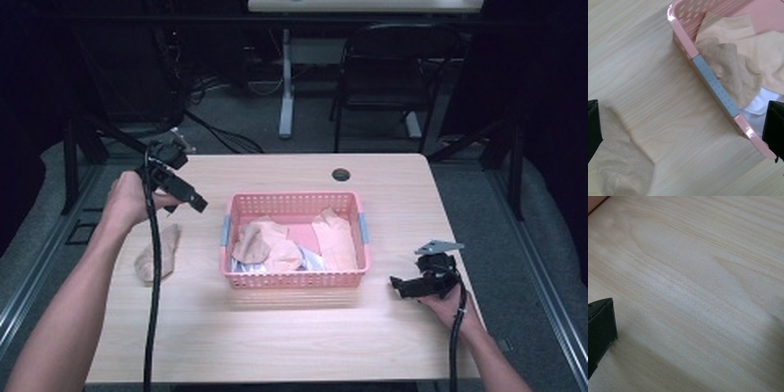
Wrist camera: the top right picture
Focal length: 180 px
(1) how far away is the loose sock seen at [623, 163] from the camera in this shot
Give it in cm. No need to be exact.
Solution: 26cm
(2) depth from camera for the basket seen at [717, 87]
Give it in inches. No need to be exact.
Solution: 8in
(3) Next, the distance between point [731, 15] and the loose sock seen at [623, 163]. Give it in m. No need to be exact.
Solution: 0.29m
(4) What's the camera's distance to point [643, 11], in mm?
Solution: 278mm
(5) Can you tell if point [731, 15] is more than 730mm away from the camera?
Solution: no
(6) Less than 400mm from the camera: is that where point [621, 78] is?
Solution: yes
